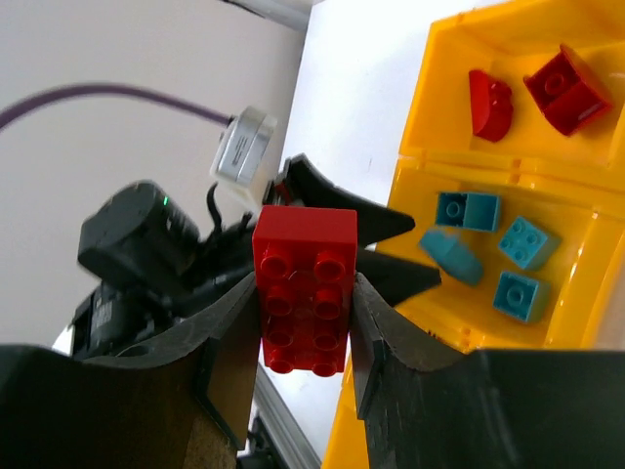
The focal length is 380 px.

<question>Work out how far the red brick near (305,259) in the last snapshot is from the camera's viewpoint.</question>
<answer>around 4.6 inches</answer>
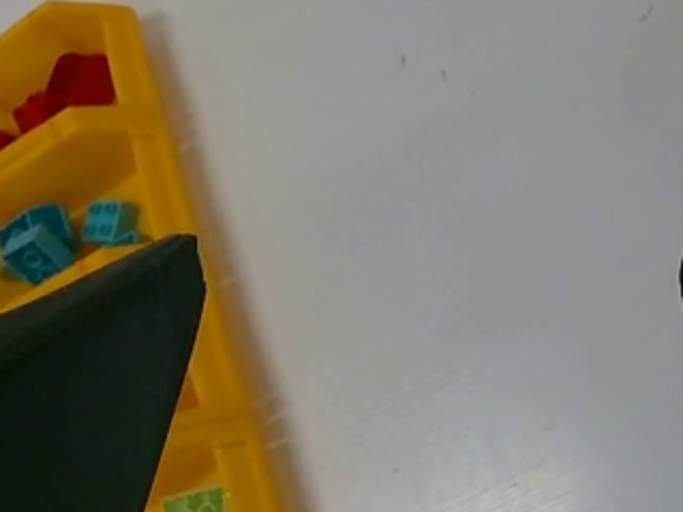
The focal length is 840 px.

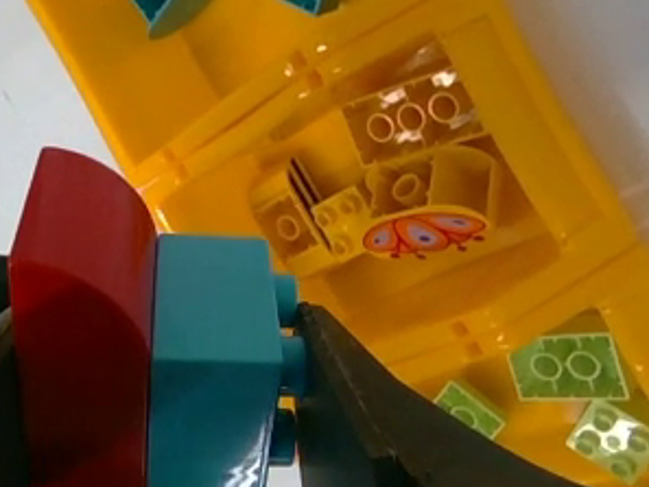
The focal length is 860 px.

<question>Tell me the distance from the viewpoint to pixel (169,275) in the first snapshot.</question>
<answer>around 10.3 inches</answer>
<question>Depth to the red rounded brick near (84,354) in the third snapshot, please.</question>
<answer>around 4.6 inches</answer>
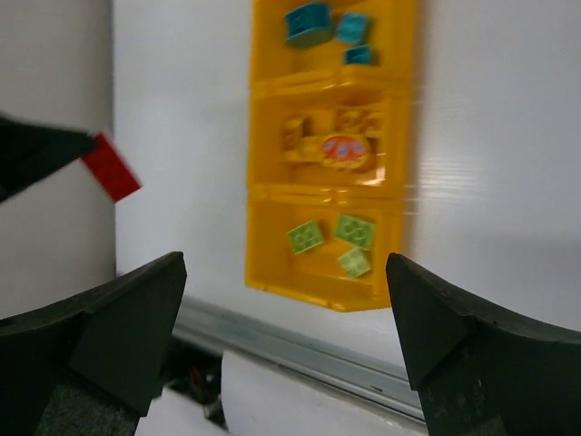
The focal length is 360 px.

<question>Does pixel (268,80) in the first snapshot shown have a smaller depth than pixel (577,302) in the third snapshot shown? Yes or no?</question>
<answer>no</answer>
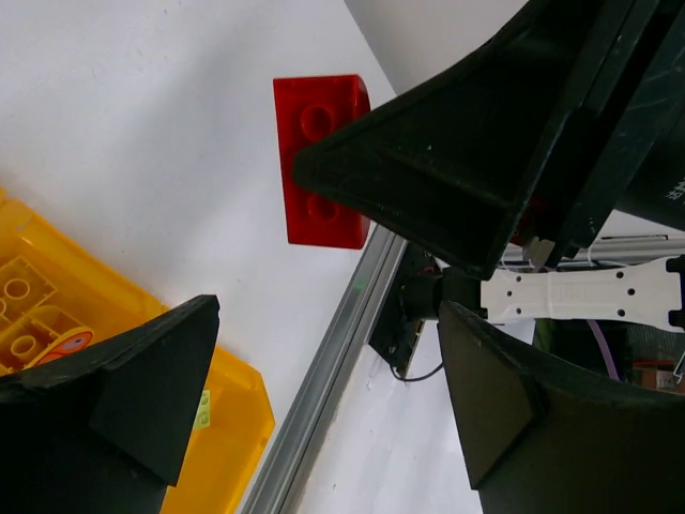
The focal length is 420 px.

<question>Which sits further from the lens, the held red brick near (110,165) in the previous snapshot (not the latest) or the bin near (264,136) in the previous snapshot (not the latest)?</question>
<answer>the bin</answer>
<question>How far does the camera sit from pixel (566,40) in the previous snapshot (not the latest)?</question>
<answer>around 12.4 inches</answer>
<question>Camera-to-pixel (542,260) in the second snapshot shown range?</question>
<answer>around 20.7 inches</answer>
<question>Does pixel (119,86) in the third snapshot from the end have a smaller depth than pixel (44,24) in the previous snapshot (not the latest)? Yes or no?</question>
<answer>yes</answer>
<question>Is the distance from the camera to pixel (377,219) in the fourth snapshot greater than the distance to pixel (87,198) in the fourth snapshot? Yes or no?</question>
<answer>no</answer>
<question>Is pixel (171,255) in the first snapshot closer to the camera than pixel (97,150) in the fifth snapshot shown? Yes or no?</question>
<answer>yes</answer>
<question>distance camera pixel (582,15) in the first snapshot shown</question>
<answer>around 9.9 inches</answer>
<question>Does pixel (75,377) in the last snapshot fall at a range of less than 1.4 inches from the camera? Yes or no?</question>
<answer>no</answer>
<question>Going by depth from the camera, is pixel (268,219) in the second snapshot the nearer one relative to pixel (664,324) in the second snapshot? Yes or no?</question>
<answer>no</answer>
